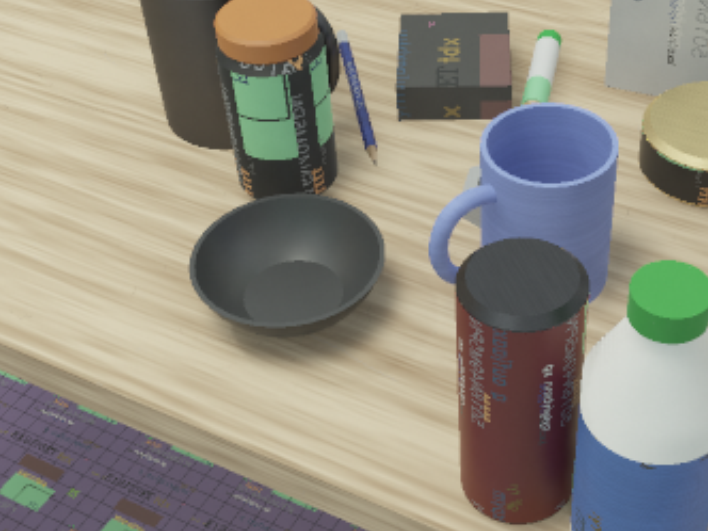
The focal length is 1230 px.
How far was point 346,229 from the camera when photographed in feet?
2.23

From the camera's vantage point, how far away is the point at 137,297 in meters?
0.68

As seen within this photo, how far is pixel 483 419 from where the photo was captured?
1.666 feet

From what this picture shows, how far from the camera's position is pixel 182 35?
722 millimetres

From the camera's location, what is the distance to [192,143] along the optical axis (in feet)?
2.56

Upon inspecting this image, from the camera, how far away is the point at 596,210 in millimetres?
607

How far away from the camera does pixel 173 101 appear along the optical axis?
766mm

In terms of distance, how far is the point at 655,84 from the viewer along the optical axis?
0.78m

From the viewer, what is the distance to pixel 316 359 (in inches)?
25.14
